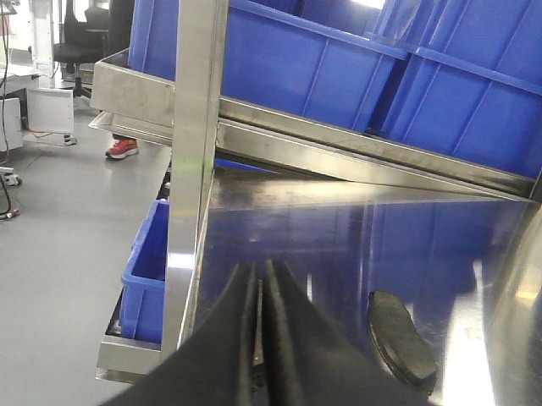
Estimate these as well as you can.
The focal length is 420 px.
measured depth of point x=220, y=75	59 cm
point x=414, y=326 distance from viewpoint	36 cm
3D dist point x=196, y=178 to point x=133, y=332	60 cm
proximity winner point x=460, y=302 vs point x=133, y=332	point x=460, y=302
point x=460, y=302 ↔ point x=480, y=335 distance	4 cm
point x=196, y=178 range from camera	62 cm
point x=168, y=300 observed depth	68 cm
depth of point x=480, y=335	39 cm
